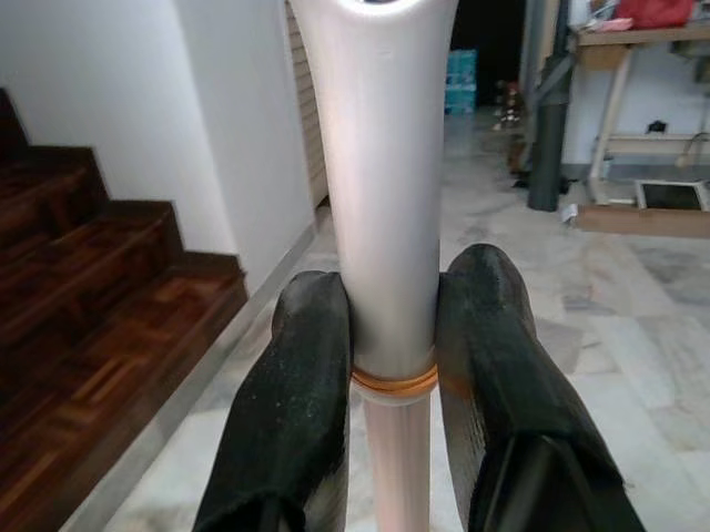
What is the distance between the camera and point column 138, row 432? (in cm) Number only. 90.6
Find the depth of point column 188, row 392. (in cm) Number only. 104.6
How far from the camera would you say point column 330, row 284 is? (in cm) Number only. 9.1
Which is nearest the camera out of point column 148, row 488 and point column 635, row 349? point column 148, row 488
